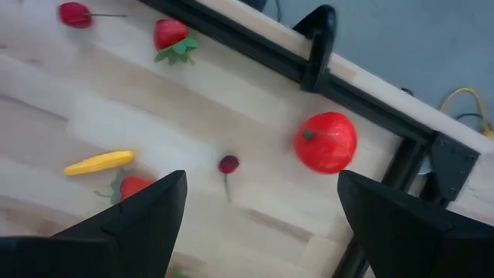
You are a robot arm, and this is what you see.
Operator: With the photo rotated by one half turn, is the red round fruit located at (325, 142) to the right or left of the yellow banana?
Robot: left
Operator: If something were placed exactly halfway between the red round fruit located at (325, 142) and the yellow banana, would it appear to the right of the red round fruit located at (325, 142)?
Robot: no
